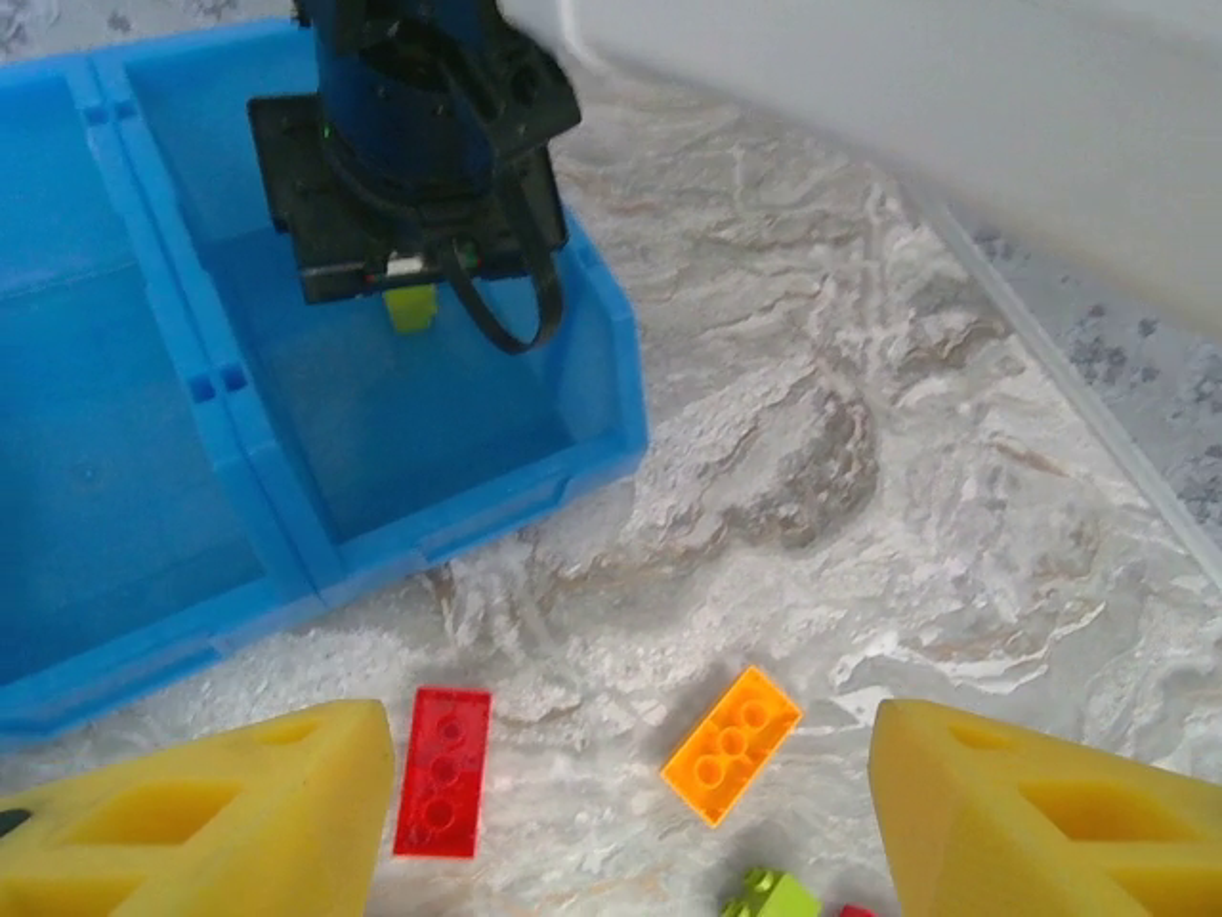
Input: Working up from the photo's lower edge, would the long red block at (447, 749) be met later than the small lime green square brick at (409, 304)?
Output: No
Input: Which edge of the photo, right or left, is the small lime green square brick at (409, 304) farther from?
Output: Right
